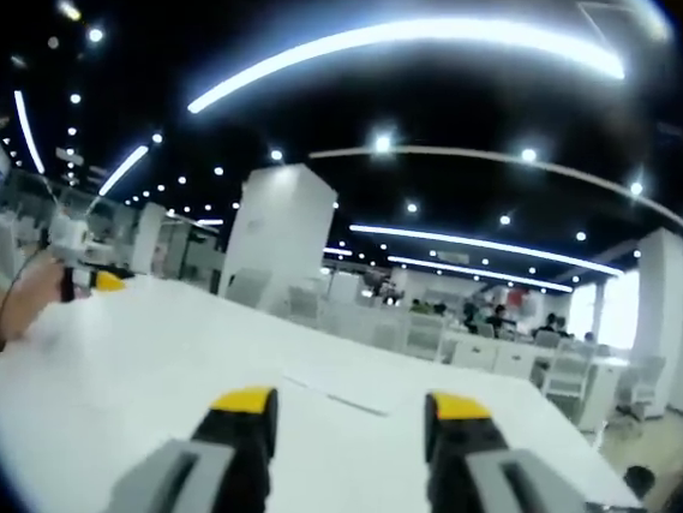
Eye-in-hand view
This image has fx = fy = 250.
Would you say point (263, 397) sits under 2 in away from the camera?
No.
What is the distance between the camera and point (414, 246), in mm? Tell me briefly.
The distance between the lens and point (414, 246) is 5019 mm.
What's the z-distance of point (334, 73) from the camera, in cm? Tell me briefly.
The estimated depth of point (334, 73) from the camera is 187.7 cm.
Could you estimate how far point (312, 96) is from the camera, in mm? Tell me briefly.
The z-distance from the camera to point (312, 96) is 2195 mm.
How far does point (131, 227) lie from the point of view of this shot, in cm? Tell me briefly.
Point (131, 227) is at a depth of 435.1 cm.
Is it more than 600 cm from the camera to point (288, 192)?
No.
